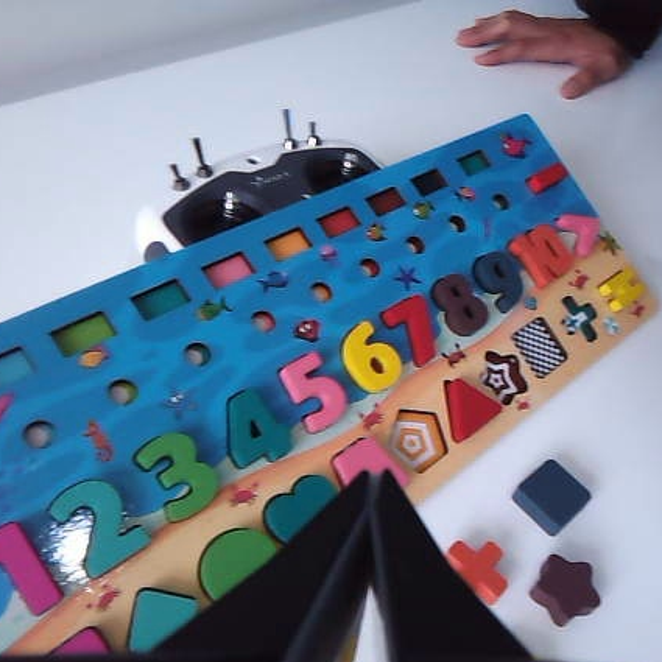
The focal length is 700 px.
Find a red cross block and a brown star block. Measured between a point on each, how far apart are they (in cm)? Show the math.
Red cross block: at (474, 564), depth ≈ 37.5 cm
Brown star block: at (564, 591), depth ≈ 37.3 cm
Gap across the image ≈ 4.9 cm
Depth gap = 37.5 − 37.3 = 0.2 cm
Straight-line distance = √(gap across the image² + depth gap²) = √(4.9² + 0.2²) = 4.9 cm
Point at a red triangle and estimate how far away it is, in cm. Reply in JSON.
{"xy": [471, 408], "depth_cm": 42.8}
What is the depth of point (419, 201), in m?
0.468
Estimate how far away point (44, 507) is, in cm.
30.0
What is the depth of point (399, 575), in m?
0.083
